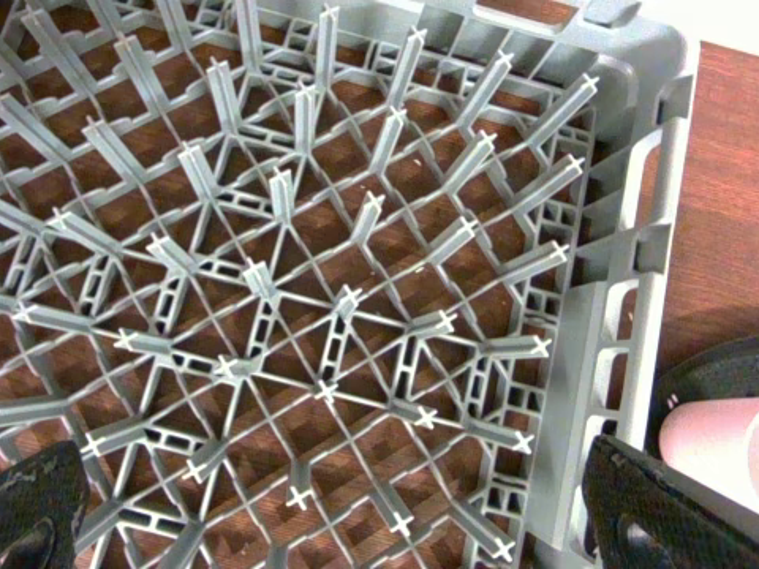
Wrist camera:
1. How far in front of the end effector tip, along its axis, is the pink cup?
14.3cm.
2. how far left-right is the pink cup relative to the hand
23.0cm right.
